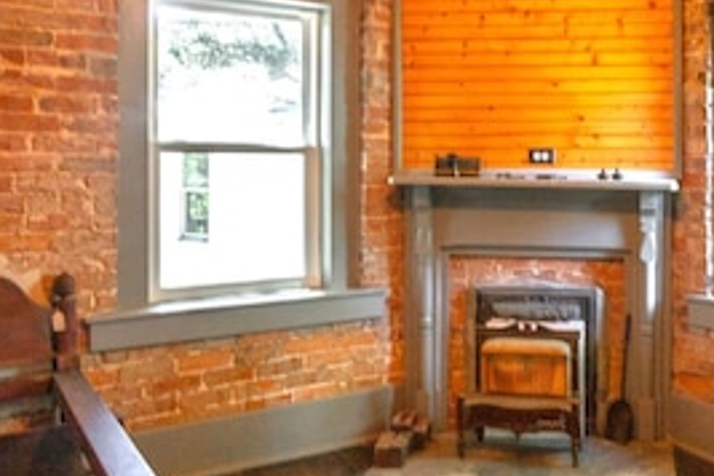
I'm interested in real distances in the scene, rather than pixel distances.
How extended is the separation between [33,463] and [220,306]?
0.93 m

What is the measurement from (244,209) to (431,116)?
106 centimetres

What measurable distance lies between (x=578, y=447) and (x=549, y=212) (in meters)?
1.17

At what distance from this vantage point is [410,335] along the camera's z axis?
439cm

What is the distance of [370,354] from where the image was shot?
173 inches

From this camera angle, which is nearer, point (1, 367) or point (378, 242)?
point (1, 367)

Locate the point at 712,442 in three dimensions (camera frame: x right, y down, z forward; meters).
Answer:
(1.72, 1.00, 3.69)

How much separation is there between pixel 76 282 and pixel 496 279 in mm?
1937

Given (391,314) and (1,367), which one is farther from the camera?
(391,314)

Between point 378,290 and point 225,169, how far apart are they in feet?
3.23

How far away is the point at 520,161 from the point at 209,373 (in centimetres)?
181

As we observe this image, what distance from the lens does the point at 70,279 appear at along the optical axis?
3.78 meters

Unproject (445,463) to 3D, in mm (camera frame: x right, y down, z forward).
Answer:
(440, 1055, 3865)

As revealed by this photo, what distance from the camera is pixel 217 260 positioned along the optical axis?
4.23 m

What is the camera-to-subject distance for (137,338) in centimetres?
394

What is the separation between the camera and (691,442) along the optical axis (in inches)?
150

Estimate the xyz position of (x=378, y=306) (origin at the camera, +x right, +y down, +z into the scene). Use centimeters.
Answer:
(14, 35, 436)

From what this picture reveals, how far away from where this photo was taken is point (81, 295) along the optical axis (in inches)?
153

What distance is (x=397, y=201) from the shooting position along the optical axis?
4381 millimetres

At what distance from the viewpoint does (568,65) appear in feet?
13.0
